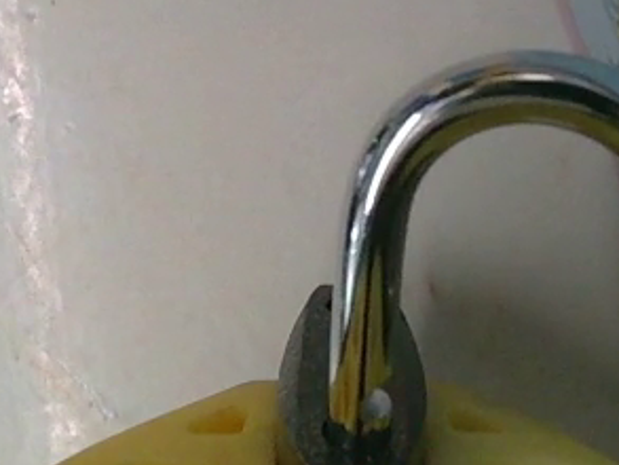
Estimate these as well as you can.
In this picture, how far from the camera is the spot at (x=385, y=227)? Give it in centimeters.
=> 6.7 cm
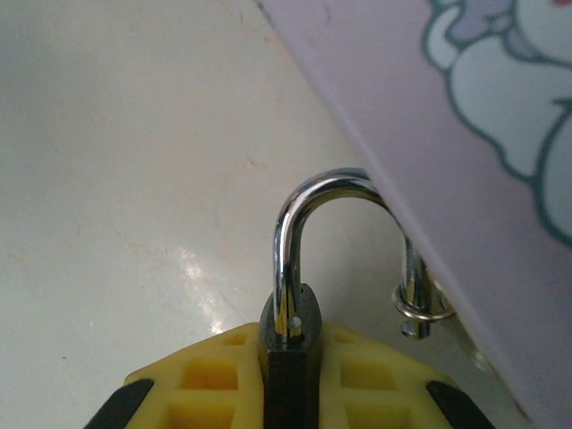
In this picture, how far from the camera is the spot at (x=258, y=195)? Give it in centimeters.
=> 11.9 cm
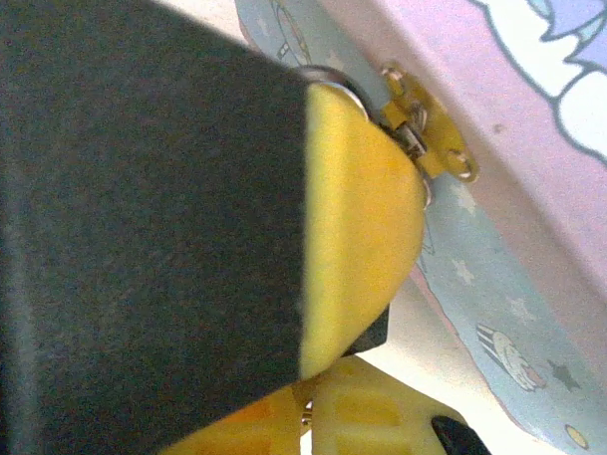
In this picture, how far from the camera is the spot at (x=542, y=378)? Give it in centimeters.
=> 8.5 cm
